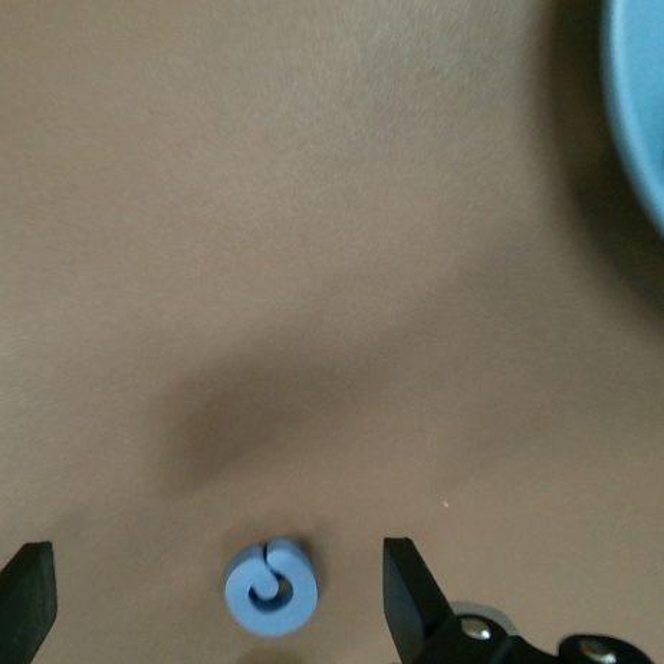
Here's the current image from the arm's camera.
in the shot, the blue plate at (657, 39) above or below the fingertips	Above
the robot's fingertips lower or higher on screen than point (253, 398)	Lower
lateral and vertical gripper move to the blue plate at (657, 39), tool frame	Right 12.9 cm / up 15.0 cm
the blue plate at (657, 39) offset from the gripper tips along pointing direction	1.5 cm
